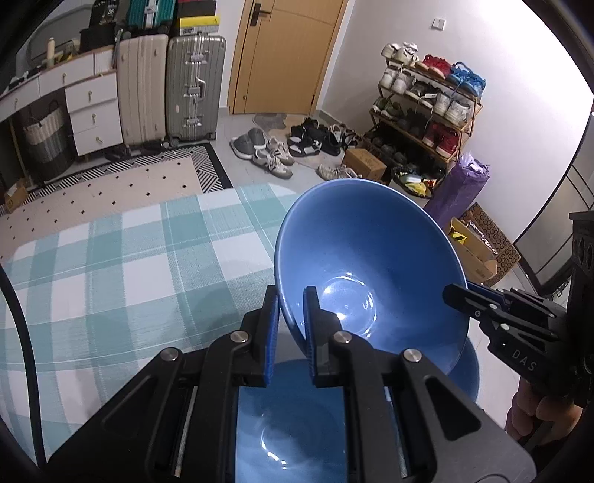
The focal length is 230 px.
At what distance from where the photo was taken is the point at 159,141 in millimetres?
1471

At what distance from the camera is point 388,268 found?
0.215 metres

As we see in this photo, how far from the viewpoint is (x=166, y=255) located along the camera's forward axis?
1.178 ft

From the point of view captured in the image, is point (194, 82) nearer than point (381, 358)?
No

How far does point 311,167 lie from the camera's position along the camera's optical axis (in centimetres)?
174.0

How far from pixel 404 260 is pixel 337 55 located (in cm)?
297.6

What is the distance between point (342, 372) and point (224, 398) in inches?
1.56

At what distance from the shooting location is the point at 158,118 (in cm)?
132.4

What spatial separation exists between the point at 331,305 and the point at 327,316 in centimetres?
10.6

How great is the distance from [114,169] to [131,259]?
1.477m

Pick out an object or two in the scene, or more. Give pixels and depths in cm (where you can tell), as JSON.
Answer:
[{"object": "table", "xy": [111, 268], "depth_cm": 30.8}, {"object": "blue bowl", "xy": [290, 427], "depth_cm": 21.3}, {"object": "blue plate", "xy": [472, 367]}, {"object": "teal-and-white checked tablecloth", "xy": [156, 242], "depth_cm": 37.1}]

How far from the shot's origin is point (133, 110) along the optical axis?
1.156m

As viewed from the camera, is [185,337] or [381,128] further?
[381,128]

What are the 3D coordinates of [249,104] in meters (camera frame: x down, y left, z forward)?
(-1.394, 0.445, 2.209)

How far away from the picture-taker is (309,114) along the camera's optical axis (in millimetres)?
2643

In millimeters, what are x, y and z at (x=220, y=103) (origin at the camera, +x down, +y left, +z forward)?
(-1361, 735, 2062)

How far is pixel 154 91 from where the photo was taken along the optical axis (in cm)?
114.6

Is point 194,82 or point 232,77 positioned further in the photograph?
point 232,77
